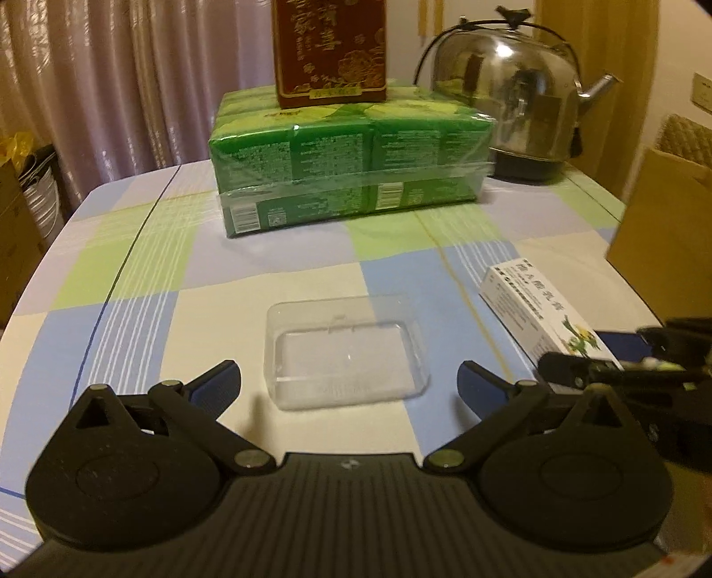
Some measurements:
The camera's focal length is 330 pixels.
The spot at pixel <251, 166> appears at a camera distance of 240 mm.
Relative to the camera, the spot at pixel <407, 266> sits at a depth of 254 mm.
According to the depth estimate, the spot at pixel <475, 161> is 290 mm from the camera.
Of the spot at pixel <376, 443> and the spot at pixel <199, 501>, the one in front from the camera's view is the spot at pixel <199, 501>.
